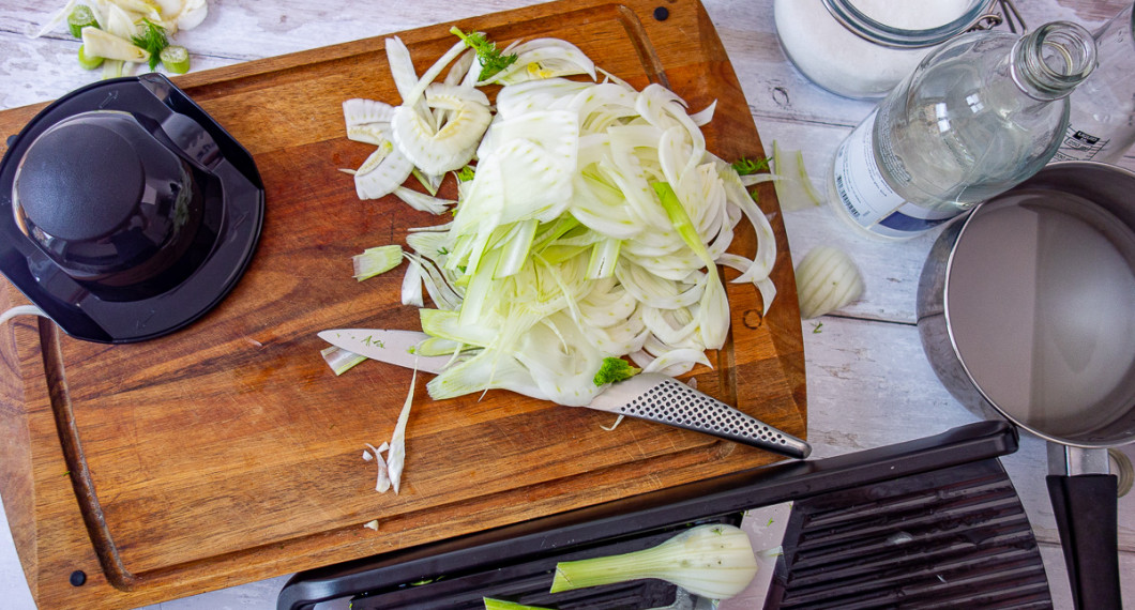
Question: Find the real distance, not the image one, between the bottle label at pixel x=876, y=191 and the sliced fennel pile at pixel x=557, y=222.
Answer: 19.3 centimeters

Question: Do you know how wide the sliced fennel pile at pixel x=557, y=222 is?
Answer: 23.3 centimeters

Question: Depth to the fennel bulb at pixel x=676, y=565, please.
Answer: 44.6 centimeters

Question: What does the fennel bulb at pixel x=676, y=565 measure lengthwise?
Answer: 11.2 centimeters

Question: From this photo, how wide is the glass bottle at pixel x=959, y=128?
Answer: 8.4 centimeters

Question: how wide the bottle neck at pixel x=1053, y=60 is?
Answer: 3.4 centimeters

Question: Depth of the bottle neck at pixel x=1053, y=60 from the viewer?
Answer: 38.9 centimeters

Question: How far is the glass bottle at pixel x=959, y=128 from where the picture was taken?
Answer: 44.4 centimeters

